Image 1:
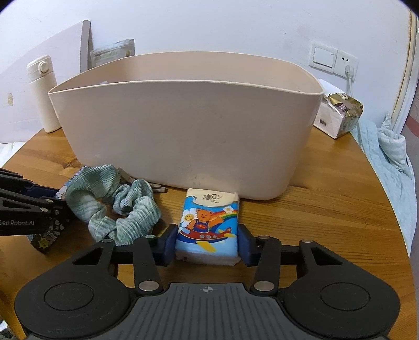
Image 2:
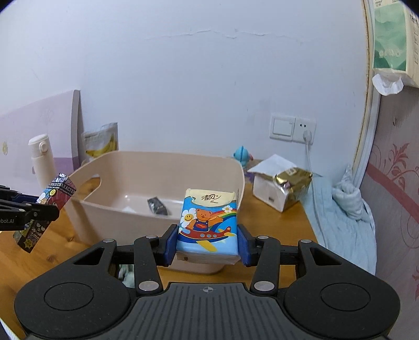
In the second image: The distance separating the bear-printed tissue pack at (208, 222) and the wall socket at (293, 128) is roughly 0.629 m.
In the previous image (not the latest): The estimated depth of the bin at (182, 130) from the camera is 0.140 m.
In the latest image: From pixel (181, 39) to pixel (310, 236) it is 0.704 m.
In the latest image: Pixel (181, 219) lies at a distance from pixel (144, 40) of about 0.716 m.
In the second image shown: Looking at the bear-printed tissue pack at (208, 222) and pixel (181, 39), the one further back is pixel (181, 39).
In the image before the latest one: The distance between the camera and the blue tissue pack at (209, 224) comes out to 0.137 m.
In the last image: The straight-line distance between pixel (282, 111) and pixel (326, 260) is 0.653 m.
